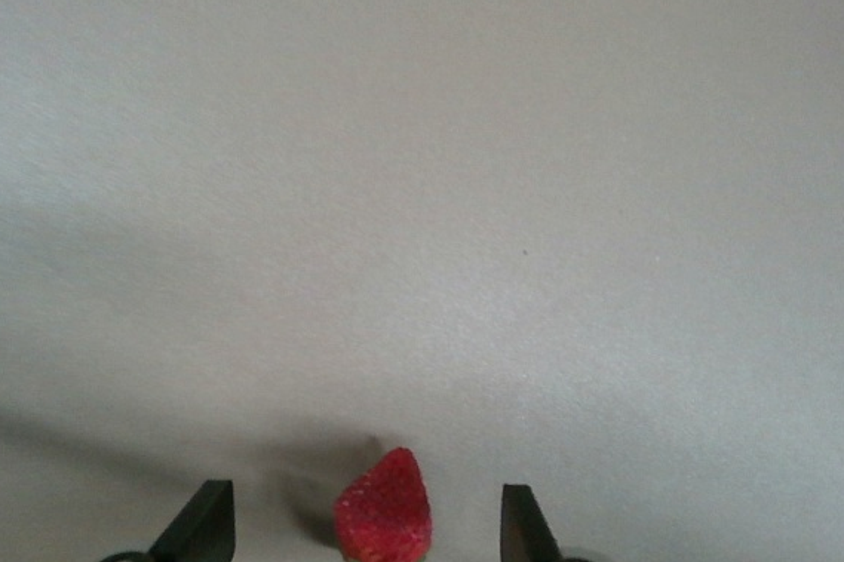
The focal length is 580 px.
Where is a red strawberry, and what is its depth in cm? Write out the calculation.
Pixel: (384, 518)
Opposite edges: (337, 531), (427, 505)
Span in the image = sqrt((427 - 337)^2 + (531 - 505)^2) = 94 px
True span ≈ 2.7 cm
Depth = focal length * true span / span in the image = 580 * 2.7 / 94 = 16.7 cm
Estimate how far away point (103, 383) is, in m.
0.170
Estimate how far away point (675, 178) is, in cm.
20.7
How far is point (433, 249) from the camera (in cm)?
19.0
